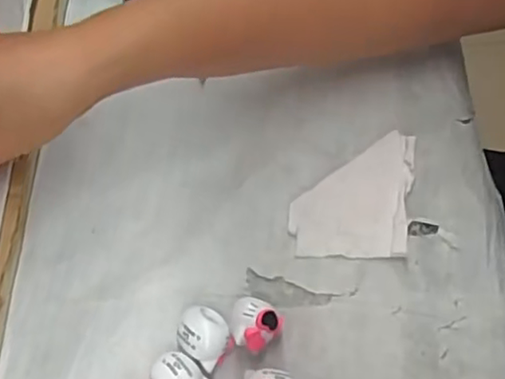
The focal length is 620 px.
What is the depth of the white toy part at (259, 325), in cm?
27.6
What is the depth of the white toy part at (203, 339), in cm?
27.9
